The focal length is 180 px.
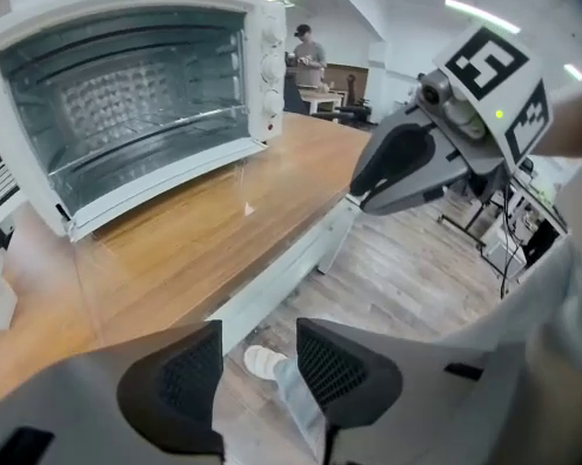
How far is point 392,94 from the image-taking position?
10.553 ft

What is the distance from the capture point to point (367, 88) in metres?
3.378

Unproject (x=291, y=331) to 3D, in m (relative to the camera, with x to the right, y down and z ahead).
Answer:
(0.012, 0.486, 0.802)

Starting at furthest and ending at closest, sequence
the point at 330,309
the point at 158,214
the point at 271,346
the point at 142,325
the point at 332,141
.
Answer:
the point at 330,309 → the point at 271,346 → the point at 332,141 → the point at 158,214 → the point at 142,325

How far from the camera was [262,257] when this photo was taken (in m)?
0.169

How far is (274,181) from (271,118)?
5.72 inches

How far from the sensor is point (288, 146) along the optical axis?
376 millimetres

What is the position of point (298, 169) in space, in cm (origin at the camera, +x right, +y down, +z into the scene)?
(1.4, -10.8, 29.8)

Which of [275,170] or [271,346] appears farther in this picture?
[271,346]

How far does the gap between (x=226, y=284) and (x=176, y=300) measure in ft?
0.145

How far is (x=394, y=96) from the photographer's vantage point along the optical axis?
10.556 feet

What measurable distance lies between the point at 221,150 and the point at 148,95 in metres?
0.267

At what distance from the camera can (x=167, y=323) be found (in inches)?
4.18

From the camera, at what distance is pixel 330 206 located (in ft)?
0.815

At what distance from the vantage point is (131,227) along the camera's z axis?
0.163m

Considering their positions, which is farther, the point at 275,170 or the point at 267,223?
the point at 275,170

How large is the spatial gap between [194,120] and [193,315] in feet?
0.818

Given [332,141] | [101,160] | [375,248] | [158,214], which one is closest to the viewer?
[158,214]

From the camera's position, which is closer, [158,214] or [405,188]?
[405,188]

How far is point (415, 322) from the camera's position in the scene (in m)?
0.853

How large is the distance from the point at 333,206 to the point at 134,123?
45.7 centimetres

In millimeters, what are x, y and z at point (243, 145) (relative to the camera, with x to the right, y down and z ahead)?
(-80, -158, 290)

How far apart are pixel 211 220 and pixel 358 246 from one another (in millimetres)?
1186
